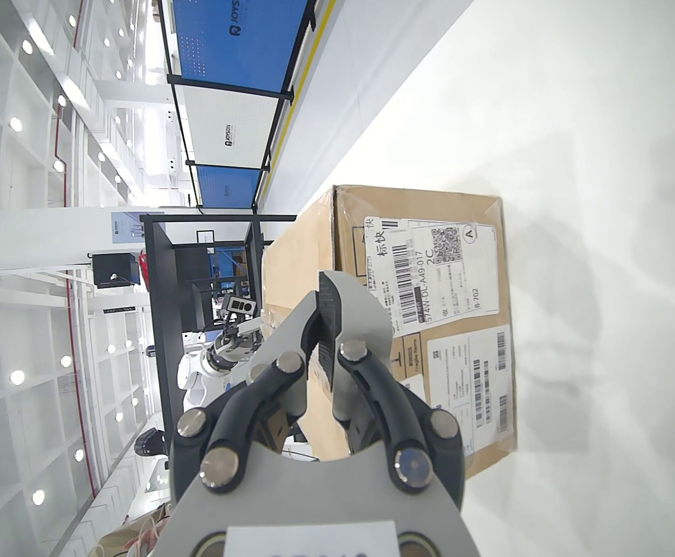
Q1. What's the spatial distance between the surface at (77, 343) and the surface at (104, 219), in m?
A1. About 2.278 meters.

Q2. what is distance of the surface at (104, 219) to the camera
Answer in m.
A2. About 3.469 meters.

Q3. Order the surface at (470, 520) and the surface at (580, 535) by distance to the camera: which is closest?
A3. The surface at (580, 535).

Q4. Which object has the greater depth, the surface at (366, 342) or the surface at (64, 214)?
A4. The surface at (64, 214).

